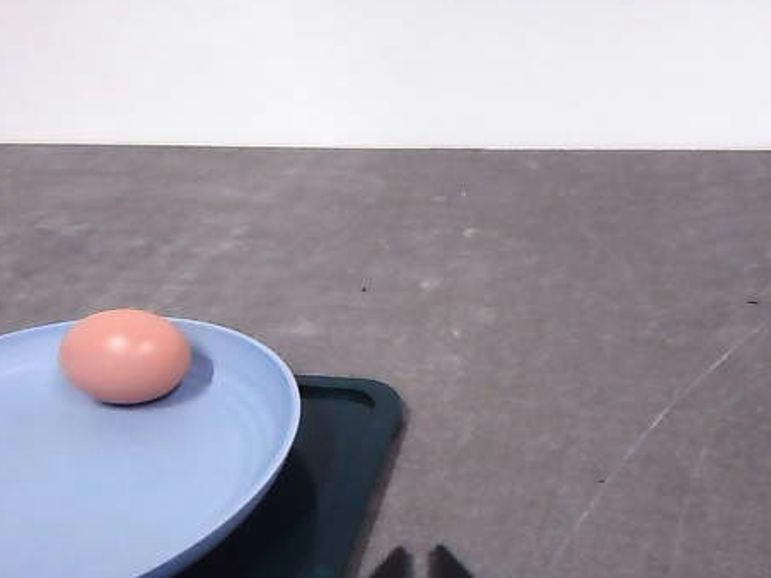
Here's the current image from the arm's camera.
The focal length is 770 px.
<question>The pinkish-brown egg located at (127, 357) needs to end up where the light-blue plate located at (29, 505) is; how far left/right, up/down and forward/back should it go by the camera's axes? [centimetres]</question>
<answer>Left 2.7 cm, down 6.0 cm, back 2.9 cm.</answer>
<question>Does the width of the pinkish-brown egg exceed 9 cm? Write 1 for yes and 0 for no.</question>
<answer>0</answer>
